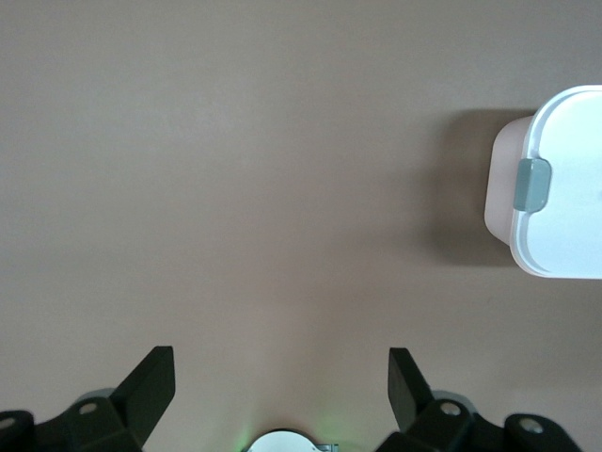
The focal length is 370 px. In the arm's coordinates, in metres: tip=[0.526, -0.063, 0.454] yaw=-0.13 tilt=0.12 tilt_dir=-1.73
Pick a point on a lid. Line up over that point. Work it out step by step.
Lid: at (557, 220)
Spot straight below the gripper: (298, 211)
Gap right in the picture ≈ 0.329 m
Gap up in the picture ≈ 0.006 m, after correcting for the viewing angle (in raw pixels, the point is below the landing spot)
Picture right, in the arm's axes = (cos(yaw), sin(yaw)) = (cos(-0.13), sin(-0.13)) = (0.992, -0.130)
Picture up, in the arm's axes = (-sin(yaw), cos(yaw)) = (0.130, 0.992)
Move = gap right * picture right + gap up * picture up = 0.329 * (0.992, -0.130) + 0.006 * (0.130, 0.992) = (0.327, -0.037) m
Target = tip + move = (0.526, -0.063) + (0.327, -0.037) = (0.853, -0.100) m
Length of the move = sqrt(0.327^2 + (-0.037)^2) = 0.329 m
Already lined up (within 0.02 m)? 0.329 >= 0.02, so no
